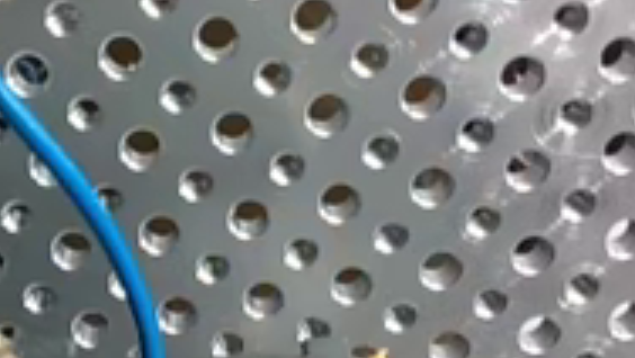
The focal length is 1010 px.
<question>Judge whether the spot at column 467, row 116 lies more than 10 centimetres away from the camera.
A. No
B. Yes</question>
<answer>B. Yes</answer>
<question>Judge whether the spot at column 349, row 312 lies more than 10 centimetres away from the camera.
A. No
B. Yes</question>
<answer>B. Yes</answer>
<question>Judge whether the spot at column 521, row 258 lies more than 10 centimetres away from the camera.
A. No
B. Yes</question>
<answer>B. Yes</answer>
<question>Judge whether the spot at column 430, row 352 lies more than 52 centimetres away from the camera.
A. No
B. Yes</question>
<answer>A. No</answer>
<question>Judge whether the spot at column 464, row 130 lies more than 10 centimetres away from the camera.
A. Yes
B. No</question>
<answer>A. Yes</answer>
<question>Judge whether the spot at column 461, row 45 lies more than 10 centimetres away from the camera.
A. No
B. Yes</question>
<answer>B. Yes</answer>
